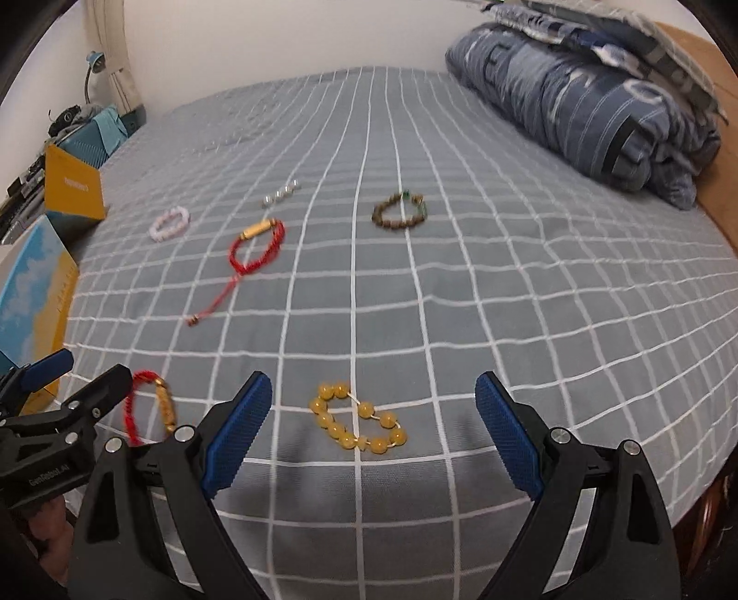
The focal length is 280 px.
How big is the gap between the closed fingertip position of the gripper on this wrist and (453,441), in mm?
63

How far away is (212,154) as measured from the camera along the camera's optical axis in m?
0.488

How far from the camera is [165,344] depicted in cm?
18.3

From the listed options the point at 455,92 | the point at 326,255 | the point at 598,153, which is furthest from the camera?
the point at 455,92

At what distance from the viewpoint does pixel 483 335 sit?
191 mm

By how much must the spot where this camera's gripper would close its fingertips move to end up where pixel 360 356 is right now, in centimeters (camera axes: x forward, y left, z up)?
(5.6, 1.2, -0.1)

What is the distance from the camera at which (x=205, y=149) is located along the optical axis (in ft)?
1.714

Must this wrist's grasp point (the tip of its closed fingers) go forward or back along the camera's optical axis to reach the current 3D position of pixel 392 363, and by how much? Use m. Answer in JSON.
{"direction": "forward", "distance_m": 0.053}

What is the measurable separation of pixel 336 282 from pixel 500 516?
199mm

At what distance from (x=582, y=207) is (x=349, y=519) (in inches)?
16.02

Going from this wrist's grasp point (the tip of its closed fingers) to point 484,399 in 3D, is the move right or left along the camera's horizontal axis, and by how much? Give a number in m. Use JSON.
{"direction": "right", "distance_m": 0.043}

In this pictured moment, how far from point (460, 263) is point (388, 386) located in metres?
0.123

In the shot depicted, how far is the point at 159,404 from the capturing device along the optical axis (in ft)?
0.490

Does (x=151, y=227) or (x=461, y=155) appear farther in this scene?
(x=461, y=155)

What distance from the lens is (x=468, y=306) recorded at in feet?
0.679

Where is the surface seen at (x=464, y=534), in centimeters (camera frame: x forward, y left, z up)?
(10.5, -4.5, -12.1)

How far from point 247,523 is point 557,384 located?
214 mm

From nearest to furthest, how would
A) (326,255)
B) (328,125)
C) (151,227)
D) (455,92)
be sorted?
(326,255)
(151,227)
(328,125)
(455,92)

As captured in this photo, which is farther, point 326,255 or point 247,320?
point 326,255

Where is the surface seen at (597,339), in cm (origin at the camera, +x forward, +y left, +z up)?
(17.9, -17.9, -3.2)

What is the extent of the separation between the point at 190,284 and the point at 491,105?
0.901m

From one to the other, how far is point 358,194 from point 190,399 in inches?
10.49

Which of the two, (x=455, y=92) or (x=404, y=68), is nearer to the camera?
(x=455, y=92)

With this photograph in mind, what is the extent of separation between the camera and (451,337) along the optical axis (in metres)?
0.192

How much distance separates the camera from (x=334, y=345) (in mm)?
190

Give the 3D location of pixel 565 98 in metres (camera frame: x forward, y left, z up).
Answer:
(0.337, -0.349, 0.374)

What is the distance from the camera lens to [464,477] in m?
0.128
